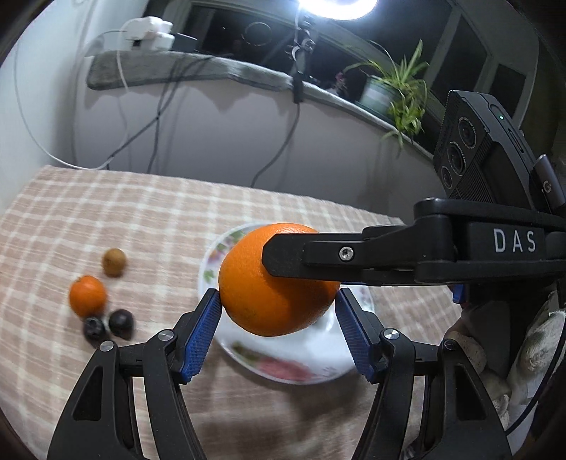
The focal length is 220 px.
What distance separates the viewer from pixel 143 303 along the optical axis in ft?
0.534

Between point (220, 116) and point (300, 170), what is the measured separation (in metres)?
0.237

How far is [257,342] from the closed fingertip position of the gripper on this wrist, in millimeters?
66

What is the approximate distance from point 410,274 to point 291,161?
48.6 centimetres

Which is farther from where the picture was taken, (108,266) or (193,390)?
(108,266)

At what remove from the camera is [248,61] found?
38.6 cm

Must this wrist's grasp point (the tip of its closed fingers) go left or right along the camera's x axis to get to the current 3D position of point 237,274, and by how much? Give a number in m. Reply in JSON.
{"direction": "left", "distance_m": 0.020}

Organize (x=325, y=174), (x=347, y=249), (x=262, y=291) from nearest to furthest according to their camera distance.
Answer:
(x=347, y=249) < (x=262, y=291) < (x=325, y=174)

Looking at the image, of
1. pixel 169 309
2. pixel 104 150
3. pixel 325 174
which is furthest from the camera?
pixel 325 174

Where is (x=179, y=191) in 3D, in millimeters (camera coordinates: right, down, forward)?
(-144, -63, 289)

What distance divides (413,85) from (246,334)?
700mm

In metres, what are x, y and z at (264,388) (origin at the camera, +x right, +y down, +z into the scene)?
(-0.012, 0.125, 0.147)

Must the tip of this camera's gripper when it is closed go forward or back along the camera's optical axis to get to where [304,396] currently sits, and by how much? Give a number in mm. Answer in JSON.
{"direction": "forward", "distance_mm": 20}

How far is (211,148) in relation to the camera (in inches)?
17.10

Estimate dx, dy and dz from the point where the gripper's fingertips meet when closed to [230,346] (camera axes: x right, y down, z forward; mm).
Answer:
(-35, 45, 8)

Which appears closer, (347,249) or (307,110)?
(347,249)

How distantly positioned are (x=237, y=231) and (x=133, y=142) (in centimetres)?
36.6

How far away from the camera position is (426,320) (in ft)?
0.880

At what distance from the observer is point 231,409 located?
0.410ft

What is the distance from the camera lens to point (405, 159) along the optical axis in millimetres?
561

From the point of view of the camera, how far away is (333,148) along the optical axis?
1.639 feet

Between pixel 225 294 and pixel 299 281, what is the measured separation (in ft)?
0.130

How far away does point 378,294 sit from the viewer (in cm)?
27.8

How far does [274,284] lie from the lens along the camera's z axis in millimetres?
98

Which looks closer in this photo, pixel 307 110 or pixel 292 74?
pixel 292 74

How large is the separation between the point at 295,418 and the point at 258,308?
12.3 centimetres

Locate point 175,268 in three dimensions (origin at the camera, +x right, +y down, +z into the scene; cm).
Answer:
(-10.6, 3.4, 20.3)
